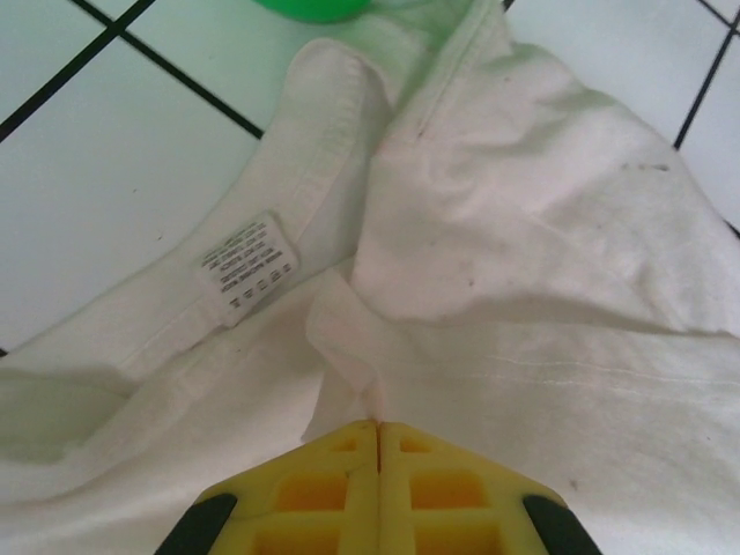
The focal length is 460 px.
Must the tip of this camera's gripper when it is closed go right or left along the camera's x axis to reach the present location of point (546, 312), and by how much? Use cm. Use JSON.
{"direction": "right", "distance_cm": 6.6}

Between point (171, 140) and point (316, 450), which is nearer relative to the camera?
point (316, 450)

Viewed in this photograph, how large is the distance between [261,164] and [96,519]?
0.115 metres

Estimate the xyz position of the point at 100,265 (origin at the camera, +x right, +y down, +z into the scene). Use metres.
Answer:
(-0.080, -0.004, 0.135)

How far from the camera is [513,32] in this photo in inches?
7.53

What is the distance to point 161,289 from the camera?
138 millimetres

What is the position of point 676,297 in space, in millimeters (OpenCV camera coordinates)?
(124, 7, 182)

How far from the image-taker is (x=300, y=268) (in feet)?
0.492

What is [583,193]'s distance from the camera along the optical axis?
177mm

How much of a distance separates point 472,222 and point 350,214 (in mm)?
44

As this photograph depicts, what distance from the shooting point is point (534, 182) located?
171 mm

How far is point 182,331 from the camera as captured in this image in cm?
13.7

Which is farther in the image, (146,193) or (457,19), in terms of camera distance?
(457,19)

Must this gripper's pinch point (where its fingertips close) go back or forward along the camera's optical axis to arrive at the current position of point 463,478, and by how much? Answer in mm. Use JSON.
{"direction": "back", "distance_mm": 23}

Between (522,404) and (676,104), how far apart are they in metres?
0.160

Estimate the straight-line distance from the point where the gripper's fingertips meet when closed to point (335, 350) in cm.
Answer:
5.1

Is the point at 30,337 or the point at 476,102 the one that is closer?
the point at 30,337

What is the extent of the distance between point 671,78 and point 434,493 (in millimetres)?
229

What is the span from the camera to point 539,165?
17.1 cm

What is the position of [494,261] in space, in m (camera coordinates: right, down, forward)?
(0.046, -0.007, 0.165)

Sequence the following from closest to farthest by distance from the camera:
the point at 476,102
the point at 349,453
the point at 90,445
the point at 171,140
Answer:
the point at 349,453, the point at 90,445, the point at 171,140, the point at 476,102

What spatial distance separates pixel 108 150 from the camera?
0.141 m

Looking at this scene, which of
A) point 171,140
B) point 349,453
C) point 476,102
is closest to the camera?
point 349,453

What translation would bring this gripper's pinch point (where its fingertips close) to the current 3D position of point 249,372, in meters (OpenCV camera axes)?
(-0.037, -0.006, 0.044)

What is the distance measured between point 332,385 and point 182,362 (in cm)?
4.5

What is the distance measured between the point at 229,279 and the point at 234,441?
0.048m

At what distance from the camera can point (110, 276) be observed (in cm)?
13.5
